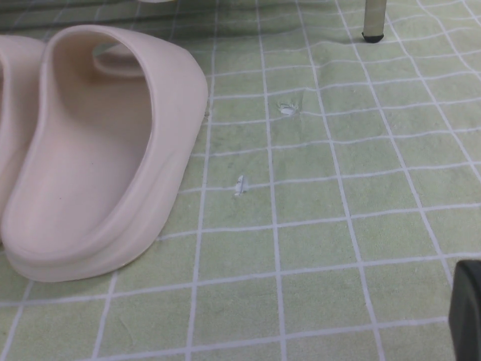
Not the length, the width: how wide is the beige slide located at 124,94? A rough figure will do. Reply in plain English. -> The width of the beige slide located at 124,94 is 10 centimeters.
